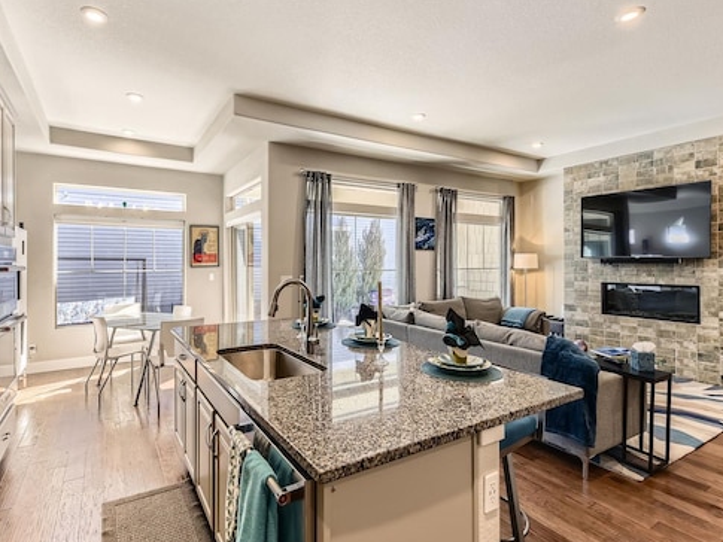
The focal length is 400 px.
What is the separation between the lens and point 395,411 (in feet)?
4.49

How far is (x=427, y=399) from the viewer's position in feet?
4.88

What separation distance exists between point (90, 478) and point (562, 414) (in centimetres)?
325

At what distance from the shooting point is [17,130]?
12.6 ft

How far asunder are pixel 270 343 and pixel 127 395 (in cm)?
285

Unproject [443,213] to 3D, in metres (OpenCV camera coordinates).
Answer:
(1.18, -0.87, 6.18)

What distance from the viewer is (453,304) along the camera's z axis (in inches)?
232

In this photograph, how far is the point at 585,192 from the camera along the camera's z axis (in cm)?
633

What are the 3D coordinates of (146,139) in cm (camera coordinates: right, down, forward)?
(-282, -173, 495)

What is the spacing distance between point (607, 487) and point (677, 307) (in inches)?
146

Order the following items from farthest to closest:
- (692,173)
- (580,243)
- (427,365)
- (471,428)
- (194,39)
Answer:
(580,243) > (692,173) > (194,39) > (427,365) > (471,428)

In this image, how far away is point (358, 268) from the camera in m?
5.49

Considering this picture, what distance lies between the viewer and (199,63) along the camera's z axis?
3.10 m

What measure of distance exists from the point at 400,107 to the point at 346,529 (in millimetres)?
3990

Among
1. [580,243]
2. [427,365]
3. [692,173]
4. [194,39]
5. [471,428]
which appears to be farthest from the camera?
[580,243]

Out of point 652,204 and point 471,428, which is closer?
point 471,428

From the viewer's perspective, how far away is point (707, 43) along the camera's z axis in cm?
323

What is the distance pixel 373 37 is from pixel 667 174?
4.64 meters

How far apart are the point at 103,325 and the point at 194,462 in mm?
2407

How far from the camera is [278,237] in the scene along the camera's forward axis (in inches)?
182

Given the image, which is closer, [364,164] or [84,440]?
[84,440]

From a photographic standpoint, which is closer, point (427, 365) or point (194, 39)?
point (427, 365)

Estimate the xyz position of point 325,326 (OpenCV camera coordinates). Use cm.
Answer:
(-28, 40, 294)
